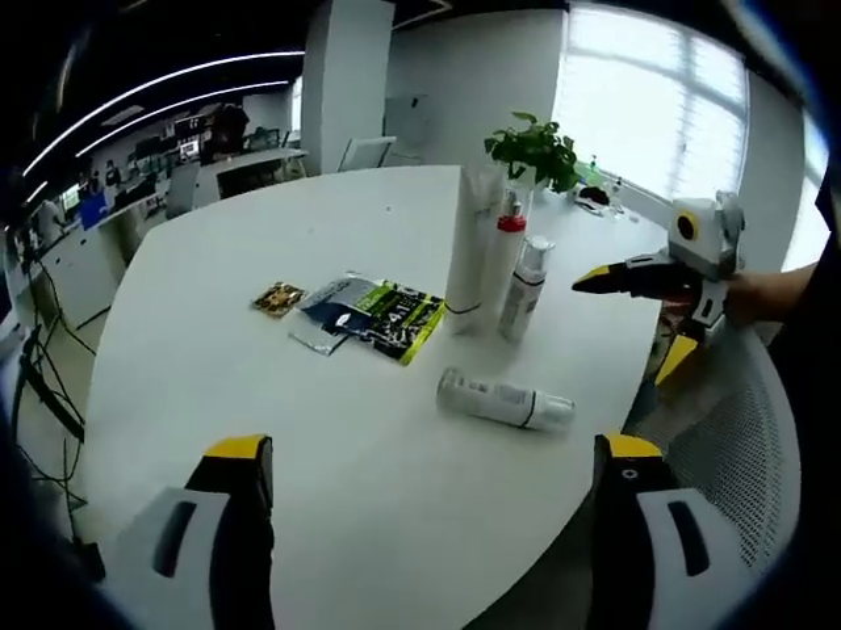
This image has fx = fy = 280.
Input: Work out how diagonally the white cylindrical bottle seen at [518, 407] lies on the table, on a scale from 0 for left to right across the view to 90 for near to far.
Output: around 19°
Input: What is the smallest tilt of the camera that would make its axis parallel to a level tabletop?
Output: around 39°
